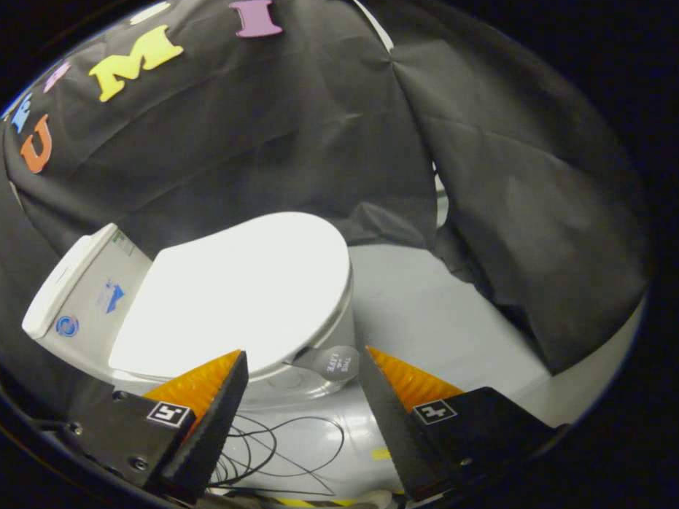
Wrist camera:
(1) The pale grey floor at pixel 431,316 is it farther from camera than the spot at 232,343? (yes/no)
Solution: yes
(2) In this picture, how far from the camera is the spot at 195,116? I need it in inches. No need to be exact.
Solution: 22
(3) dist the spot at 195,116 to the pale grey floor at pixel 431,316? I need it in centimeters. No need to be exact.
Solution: 110
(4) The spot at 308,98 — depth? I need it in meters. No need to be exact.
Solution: 0.65
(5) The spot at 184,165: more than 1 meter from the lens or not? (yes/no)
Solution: no
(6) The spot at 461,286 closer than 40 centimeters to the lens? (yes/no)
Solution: no
